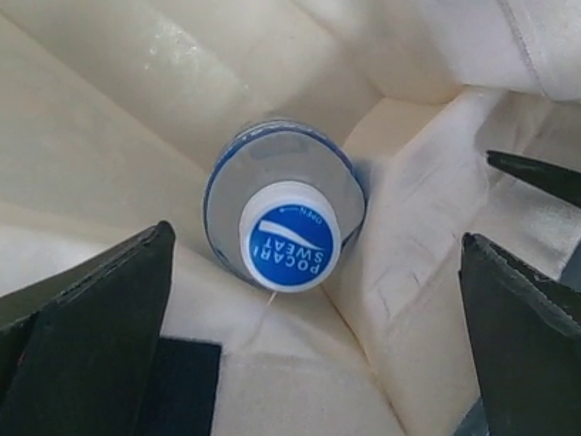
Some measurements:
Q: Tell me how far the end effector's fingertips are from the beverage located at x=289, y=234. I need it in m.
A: About 0.016 m from the beverage located at x=289, y=234.
